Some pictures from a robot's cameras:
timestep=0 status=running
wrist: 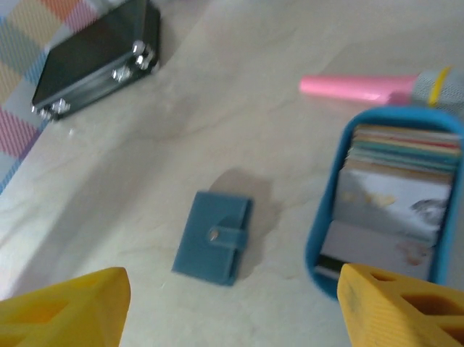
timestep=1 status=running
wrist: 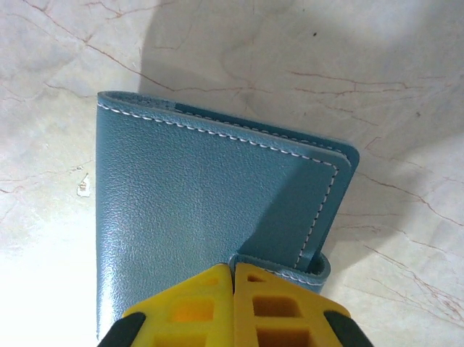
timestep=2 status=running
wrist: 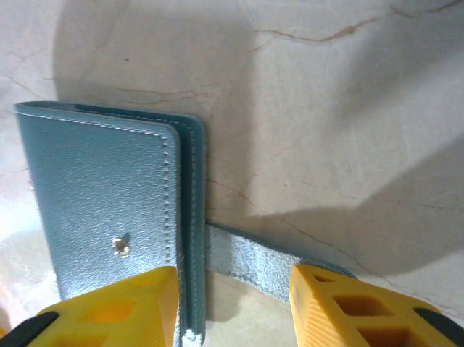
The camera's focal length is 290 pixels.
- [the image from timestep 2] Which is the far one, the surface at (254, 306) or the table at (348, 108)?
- The surface at (254, 306)
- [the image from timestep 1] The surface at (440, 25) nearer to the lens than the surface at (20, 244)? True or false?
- True
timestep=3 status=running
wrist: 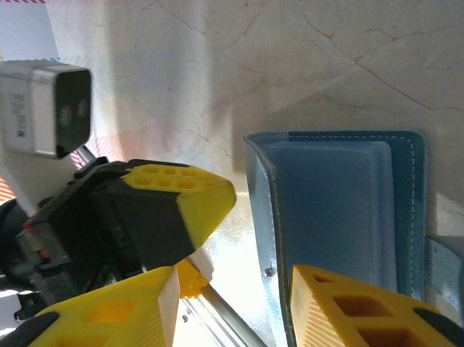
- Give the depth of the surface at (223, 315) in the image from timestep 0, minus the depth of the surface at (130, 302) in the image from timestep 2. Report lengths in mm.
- 229 millimetres
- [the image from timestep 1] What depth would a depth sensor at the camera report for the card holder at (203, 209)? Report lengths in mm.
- 90 millimetres
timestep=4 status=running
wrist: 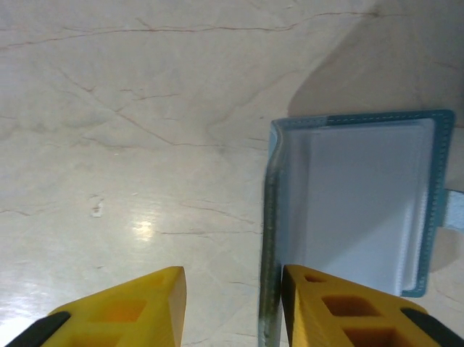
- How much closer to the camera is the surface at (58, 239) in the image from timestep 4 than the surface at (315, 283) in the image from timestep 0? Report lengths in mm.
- 101 millimetres
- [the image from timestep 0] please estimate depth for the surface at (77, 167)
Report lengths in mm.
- 534 millimetres
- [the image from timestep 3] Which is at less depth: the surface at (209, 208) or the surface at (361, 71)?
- The surface at (361, 71)
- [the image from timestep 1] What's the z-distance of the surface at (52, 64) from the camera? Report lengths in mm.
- 91 millimetres
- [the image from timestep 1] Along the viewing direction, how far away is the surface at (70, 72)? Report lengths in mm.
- 91 millimetres
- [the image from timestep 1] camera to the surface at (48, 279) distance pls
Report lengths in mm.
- 139 millimetres
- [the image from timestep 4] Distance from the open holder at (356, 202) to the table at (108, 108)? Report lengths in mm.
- 130 millimetres
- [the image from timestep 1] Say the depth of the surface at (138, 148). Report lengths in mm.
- 84 millimetres
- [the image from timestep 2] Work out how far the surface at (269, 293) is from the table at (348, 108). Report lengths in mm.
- 71 millimetres
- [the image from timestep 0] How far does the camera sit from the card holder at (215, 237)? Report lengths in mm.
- 323 millimetres
